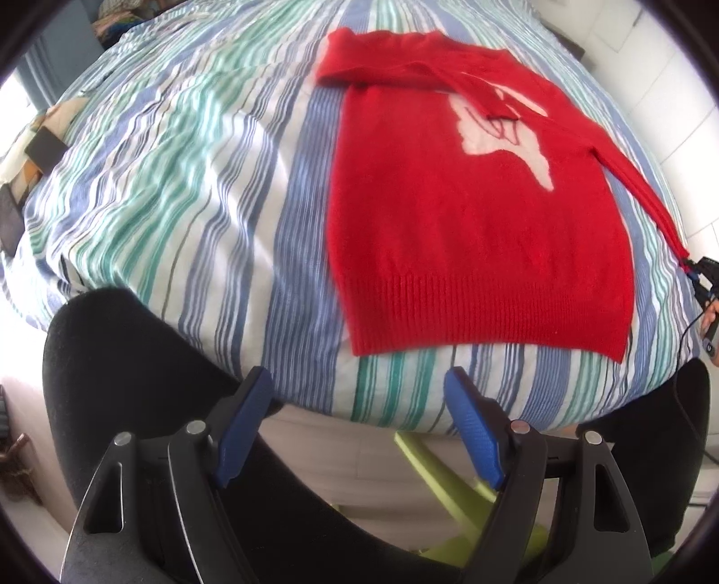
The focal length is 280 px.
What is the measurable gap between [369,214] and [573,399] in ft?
0.817

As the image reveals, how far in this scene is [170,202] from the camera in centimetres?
19.1

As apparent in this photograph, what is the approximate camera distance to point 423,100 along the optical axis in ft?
0.801

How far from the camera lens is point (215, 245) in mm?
179

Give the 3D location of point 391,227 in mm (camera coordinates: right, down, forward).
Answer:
(25, -50, 193)

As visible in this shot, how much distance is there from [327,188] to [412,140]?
9.5 centimetres

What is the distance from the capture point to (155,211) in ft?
0.602

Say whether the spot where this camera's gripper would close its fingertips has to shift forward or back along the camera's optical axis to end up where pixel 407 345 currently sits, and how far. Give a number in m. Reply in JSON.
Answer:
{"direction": "forward", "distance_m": 0.044}

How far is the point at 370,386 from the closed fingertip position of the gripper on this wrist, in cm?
5.5

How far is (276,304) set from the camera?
173 mm

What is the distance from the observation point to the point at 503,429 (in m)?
0.069

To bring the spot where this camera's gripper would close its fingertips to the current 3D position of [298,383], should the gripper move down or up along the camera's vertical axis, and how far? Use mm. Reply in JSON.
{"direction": "down", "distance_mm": 23}

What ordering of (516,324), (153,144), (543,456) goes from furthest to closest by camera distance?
(153,144) → (516,324) → (543,456)

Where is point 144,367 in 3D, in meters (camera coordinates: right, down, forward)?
(-0.148, 0.049, 0.147)

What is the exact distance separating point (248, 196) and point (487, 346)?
8.30 inches

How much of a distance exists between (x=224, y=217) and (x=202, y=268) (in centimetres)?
4.5

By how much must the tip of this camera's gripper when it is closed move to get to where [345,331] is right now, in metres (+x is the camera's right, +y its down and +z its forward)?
(-0.007, -0.013, 0.046)

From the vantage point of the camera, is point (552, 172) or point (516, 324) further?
point (552, 172)

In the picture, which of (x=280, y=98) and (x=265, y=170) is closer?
(x=265, y=170)

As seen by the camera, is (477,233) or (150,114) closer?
(477,233)

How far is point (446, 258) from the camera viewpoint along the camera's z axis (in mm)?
189

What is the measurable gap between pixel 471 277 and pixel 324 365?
0.119m

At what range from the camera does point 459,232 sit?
7.71 inches

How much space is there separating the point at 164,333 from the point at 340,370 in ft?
0.422

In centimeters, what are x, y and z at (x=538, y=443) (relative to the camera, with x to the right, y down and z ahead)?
(5.3, 4.2, 6.0)

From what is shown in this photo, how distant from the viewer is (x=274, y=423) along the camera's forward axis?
0.581m

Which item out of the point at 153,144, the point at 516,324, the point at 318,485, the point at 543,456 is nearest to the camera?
the point at 543,456
